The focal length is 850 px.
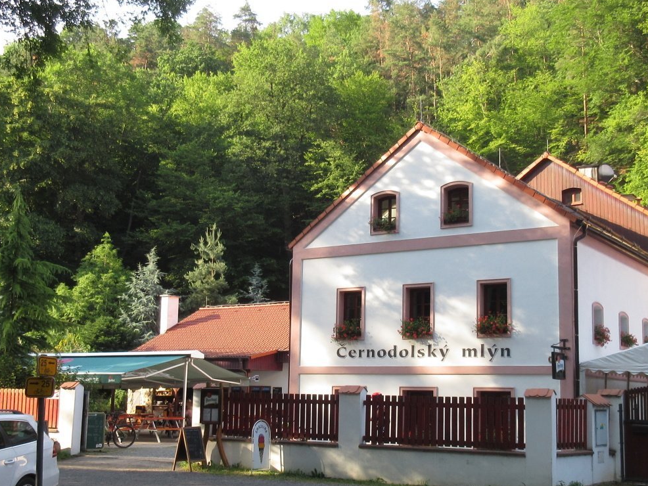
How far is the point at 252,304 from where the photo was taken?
38000mm

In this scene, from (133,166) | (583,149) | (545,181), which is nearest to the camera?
(545,181)

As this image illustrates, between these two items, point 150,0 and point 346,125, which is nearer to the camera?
point 150,0

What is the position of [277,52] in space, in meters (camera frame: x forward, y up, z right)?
(55.25, 12.35, -2.97)

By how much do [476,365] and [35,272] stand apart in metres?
14.9

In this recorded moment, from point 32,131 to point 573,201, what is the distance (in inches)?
1213

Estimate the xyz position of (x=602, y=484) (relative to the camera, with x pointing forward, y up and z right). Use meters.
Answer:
(16.75, -4.87, 5.61)

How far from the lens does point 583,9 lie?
49.5 metres

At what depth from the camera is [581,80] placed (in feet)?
155

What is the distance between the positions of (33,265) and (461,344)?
14.5 m

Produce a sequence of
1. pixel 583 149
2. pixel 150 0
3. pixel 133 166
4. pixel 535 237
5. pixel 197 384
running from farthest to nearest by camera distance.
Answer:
pixel 133 166, pixel 583 149, pixel 197 384, pixel 535 237, pixel 150 0

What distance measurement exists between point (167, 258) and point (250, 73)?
1318cm

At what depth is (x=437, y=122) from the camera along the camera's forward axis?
2092 inches

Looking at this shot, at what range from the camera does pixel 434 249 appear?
24164 millimetres

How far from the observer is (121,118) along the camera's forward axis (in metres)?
53.7

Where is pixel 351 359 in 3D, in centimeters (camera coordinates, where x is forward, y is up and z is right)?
(2498, -346, 84)

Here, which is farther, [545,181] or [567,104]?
[567,104]

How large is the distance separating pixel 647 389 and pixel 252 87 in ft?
131

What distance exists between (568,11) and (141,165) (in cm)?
2874

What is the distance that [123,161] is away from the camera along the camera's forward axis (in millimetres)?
56051

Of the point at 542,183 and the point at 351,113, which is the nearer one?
the point at 542,183

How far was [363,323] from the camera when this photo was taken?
24.9 meters

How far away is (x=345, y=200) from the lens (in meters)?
26.1
